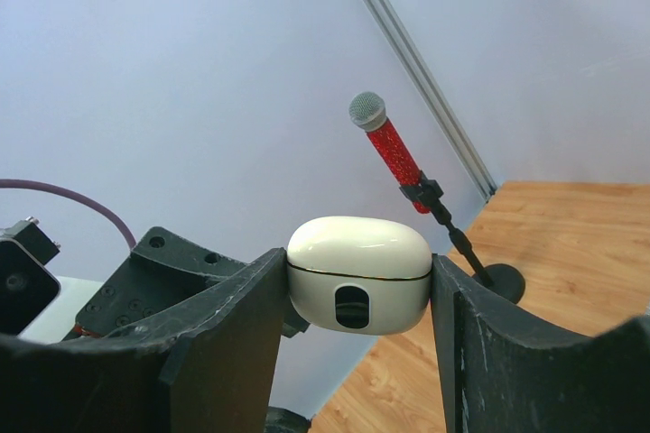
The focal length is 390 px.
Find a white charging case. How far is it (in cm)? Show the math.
Pixel: (357, 257)
Edge pixels: (353, 332), (362, 218)
Apparent span = sqrt((362 - 353)^2 + (332 - 218)^2) = 114 px
Physical span ≈ 4.1 cm
Depth = focal length * physical span / apparent span = 390 * 4.1 / 114 = 14.0 cm
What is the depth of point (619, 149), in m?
0.65
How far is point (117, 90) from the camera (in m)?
0.56
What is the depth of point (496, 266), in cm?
70.0
